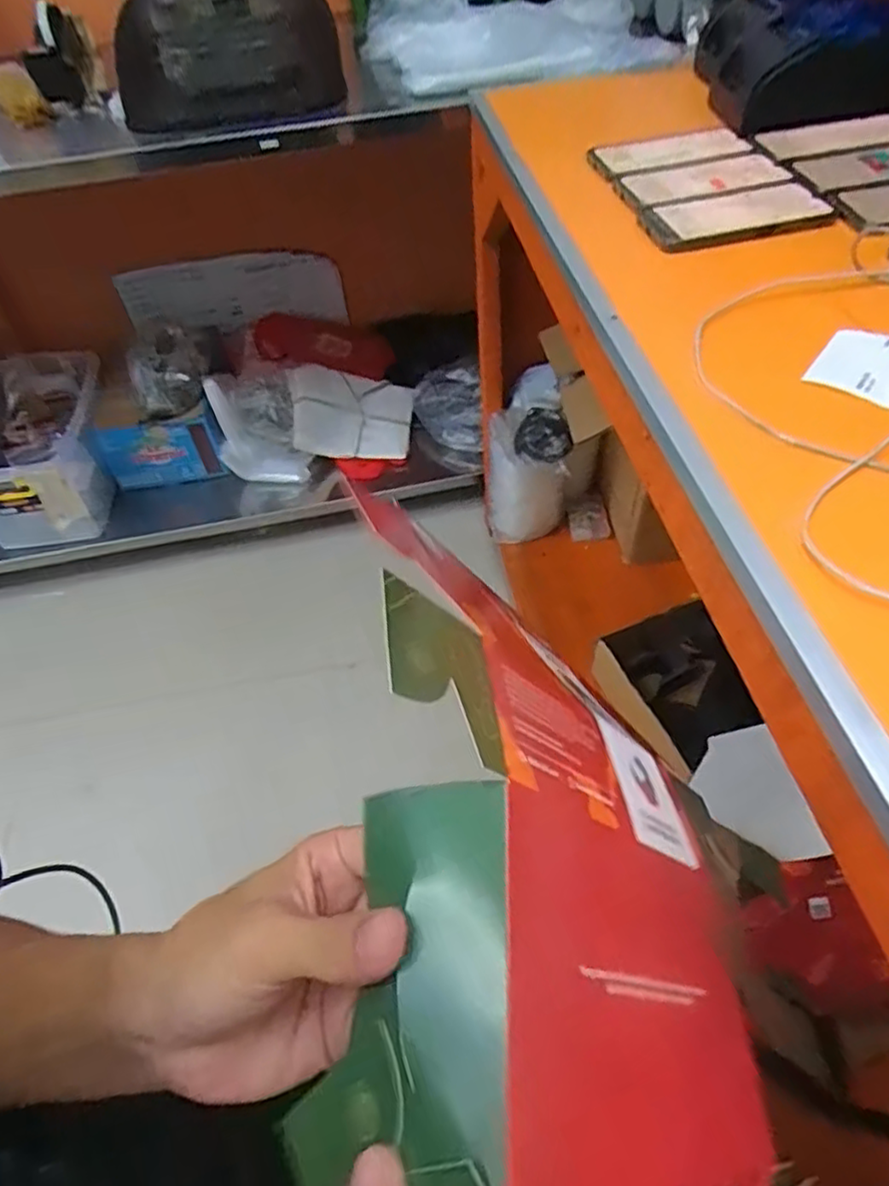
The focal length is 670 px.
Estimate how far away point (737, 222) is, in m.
0.62
